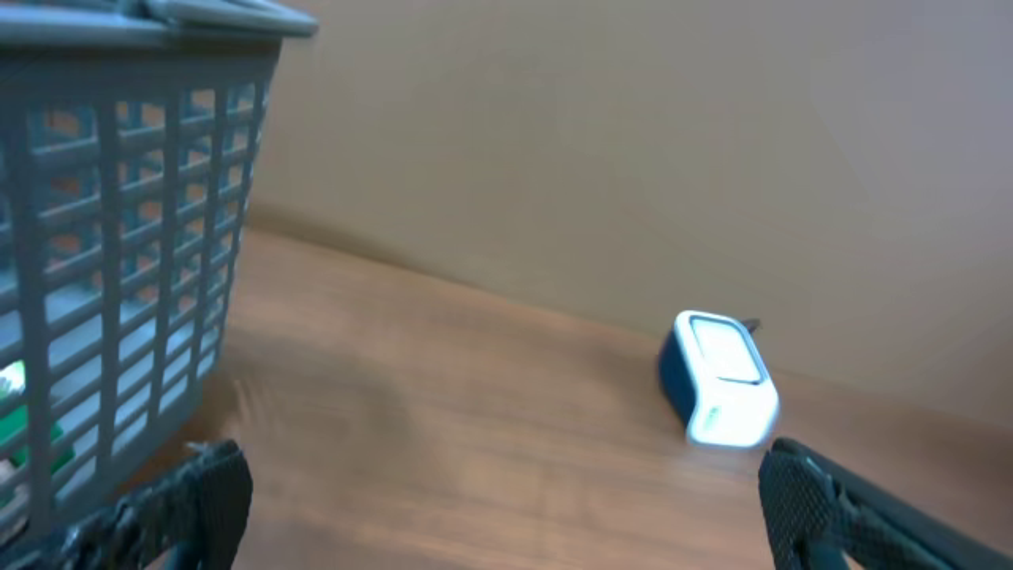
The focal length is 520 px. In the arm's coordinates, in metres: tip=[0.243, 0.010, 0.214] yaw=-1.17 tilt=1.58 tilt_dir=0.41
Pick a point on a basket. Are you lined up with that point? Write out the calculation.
Basket: at (135, 103)
Spot straight below the gripper: below the image
Offset right in the image ≈ -0.152 m
Offset up in the image ≈ 0.134 m
Image right, in the arm's axes = (cos(yaw), sin(yaw)) = (cos(-1.17), sin(-1.17)) = (0.390, -0.921)
Image up, in the arm's axes = (-sin(yaw), cos(yaw)) = (0.921, 0.390)
Move = offset right × image right + offset up × image up = -0.152 × (0.390, -0.921) + 0.134 × (0.921, 0.390) = (0.064, 0.192) m
Goal = tip + move = (0.243, 0.010) + (0.064, 0.192) = (0.307, 0.202) m
Length of the move = √(0.064² + 0.192²) = 0.202 m
Lined up (within 0.02 m)? 0.202 ≥ 0.02, so no
